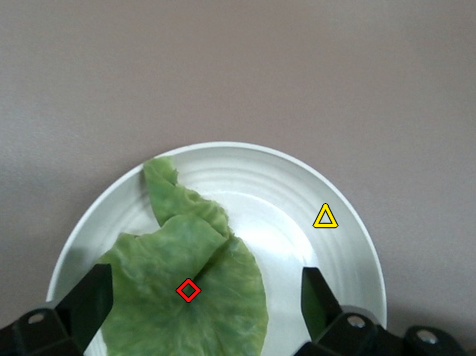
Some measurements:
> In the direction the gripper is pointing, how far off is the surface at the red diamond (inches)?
Approx. 0.9 inches
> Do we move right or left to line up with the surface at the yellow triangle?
Right
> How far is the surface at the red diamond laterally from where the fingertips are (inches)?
Left 0.5 inches
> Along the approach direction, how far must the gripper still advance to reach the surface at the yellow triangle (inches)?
Approx. 1.9 inches
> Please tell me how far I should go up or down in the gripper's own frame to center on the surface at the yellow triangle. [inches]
Up 0.9 inches
